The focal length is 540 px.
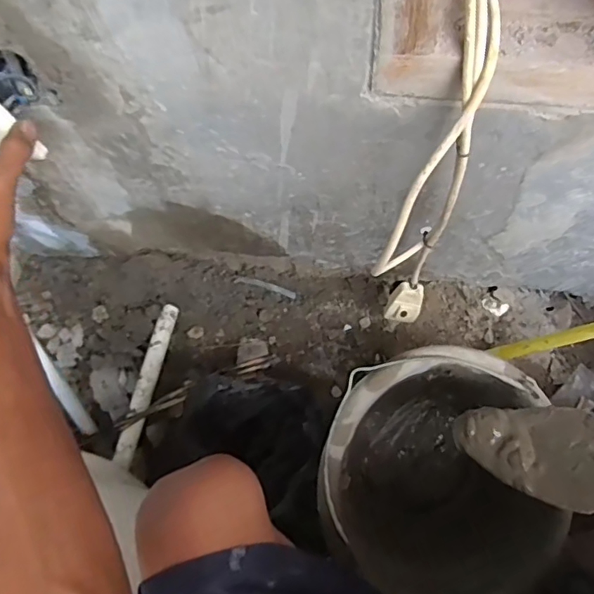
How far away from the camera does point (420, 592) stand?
539 millimetres

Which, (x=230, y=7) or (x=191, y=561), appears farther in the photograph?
(x=191, y=561)

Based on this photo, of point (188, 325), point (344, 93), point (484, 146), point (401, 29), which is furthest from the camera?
point (188, 325)

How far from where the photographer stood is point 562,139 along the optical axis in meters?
0.395

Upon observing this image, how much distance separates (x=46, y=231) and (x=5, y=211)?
0.343 metres

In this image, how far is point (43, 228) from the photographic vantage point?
0.699 meters

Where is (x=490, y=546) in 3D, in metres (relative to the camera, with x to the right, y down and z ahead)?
(0.248, 0.315, 0.686)

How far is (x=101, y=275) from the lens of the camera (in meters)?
0.748

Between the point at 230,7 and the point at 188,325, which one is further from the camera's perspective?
the point at 188,325

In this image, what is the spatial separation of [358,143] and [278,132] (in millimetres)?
67

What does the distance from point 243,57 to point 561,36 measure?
0.218 meters

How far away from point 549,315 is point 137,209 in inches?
22.30

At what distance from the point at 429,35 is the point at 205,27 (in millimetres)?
144

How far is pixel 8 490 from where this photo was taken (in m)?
0.301

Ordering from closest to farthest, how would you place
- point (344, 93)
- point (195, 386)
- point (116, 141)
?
point (344, 93)
point (116, 141)
point (195, 386)

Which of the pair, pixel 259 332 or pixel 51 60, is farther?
pixel 259 332

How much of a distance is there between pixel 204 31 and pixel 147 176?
22.0 centimetres

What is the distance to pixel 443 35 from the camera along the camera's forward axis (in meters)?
0.338

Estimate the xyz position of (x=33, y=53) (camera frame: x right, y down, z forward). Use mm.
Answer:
(-184, -173, 388)

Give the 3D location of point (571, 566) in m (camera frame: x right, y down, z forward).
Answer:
(0.337, 0.329, 0.650)

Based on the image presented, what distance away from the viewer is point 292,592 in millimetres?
398

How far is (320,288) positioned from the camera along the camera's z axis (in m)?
0.751

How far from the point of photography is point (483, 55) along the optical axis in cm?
32.7
